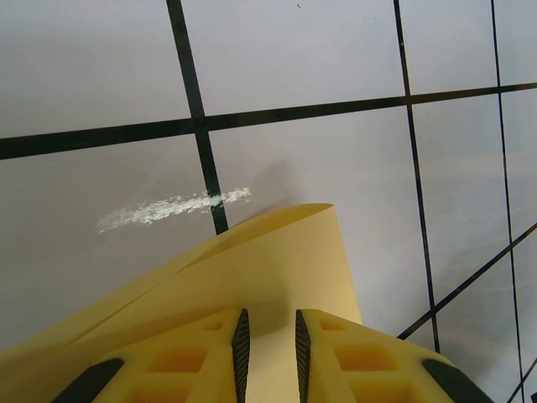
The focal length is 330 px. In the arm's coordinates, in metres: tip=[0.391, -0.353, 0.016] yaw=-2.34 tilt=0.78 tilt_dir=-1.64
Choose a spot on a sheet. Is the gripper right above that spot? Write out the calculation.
Sheet: at (277, 269)
Going straight down, the gripper lands at: (260, 319)
Gap right in the picture ~ 0.005 m
Gap up in the picture ~ 0.015 m
Picture right, in the arm's axes = (cos(yaw), sin(yaw)) = (cos(-2.34), sin(-2.34)) = (-0.696, -0.718)
Picture up, in the arm's axes = (-sin(yaw), cos(yaw)) = (0.718, -0.696)
Move = gap right * picture right + gap up * picture up = 0.005 * (-0.696, -0.718) + 0.015 * (0.718, -0.696) = (0.007, -0.014) m
New position = tip + move = (0.391, -0.353) + (0.007, -0.014) = (0.398, -0.367) m
Length of the move = sqrt(0.007**2 + (-0.014)**2) = 0.016 m
Lined up (within 0.02 m)? 0.016 < 0.02, so yes
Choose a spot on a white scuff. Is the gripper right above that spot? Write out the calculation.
White scuff: at (172, 209)
Going straight down, the gripper lands at: (260, 319)
Gap right in the picture ~ -0.026 m
Gap up in the picture ~ 0.033 m
Picture right, in the arm's axes = (cos(yaw), sin(yaw)) = (cos(-2.34), sin(-2.34)) = (-0.696, -0.718)
Picture up, in the arm's axes = (-sin(yaw), cos(yaw)) = (0.718, -0.696)
Move = gap right * picture right + gap up * picture up = -0.026 * (-0.696, -0.718) + 0.033 * (0.718, -0.696) = (0.042, -0.004) m
New position = tip + move = (0.391, -0.353) + (0.042, -0.004) = (0.433, -0.357) m
Length of the move = sqrt(0.042**2 + (-0.004)**2) = 0.042 m
Lined up (within 0.02 m)? 0.042 >= 0.02, so no
